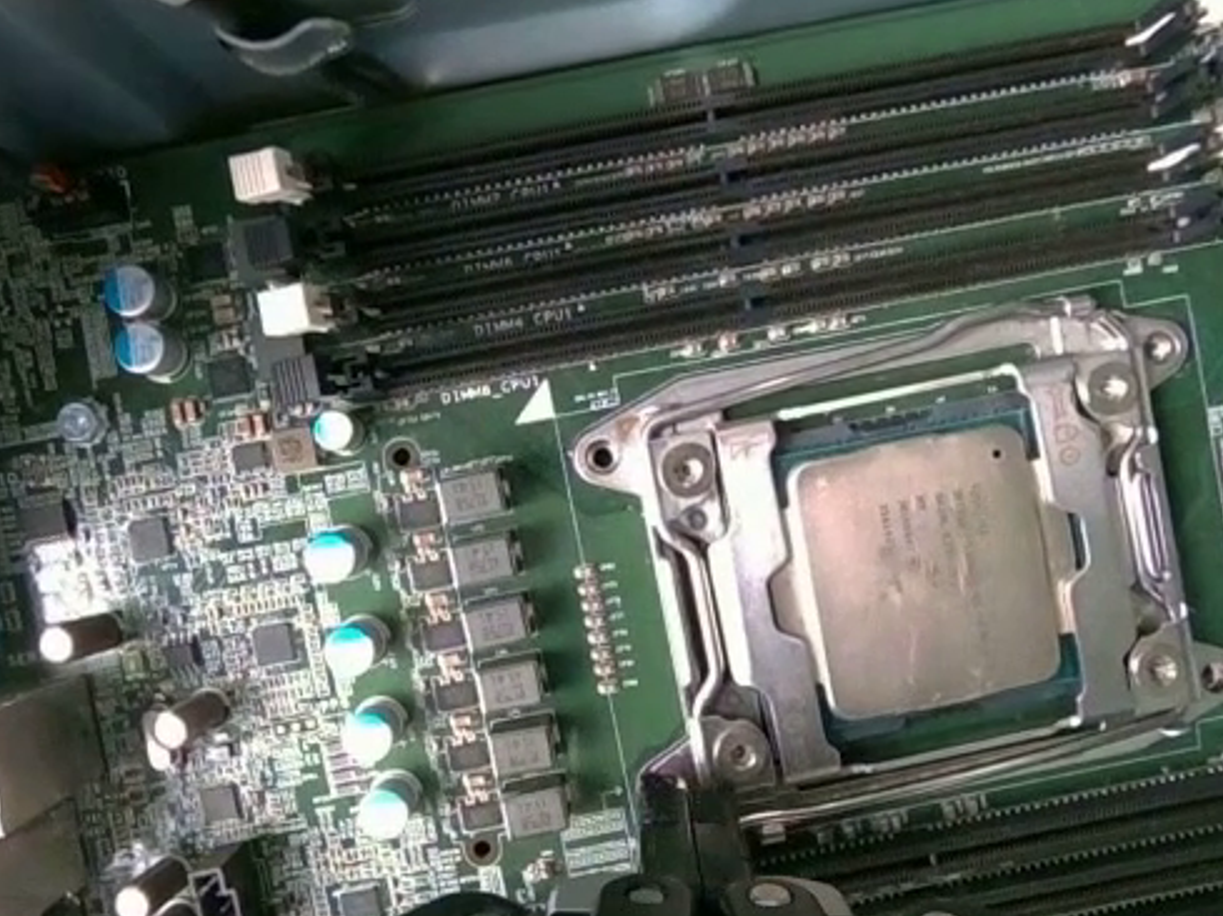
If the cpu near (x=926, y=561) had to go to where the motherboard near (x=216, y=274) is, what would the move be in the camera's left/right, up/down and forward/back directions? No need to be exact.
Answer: 116 mm left, then 47 mm up, then 4 mm forward
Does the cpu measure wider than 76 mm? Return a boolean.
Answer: False
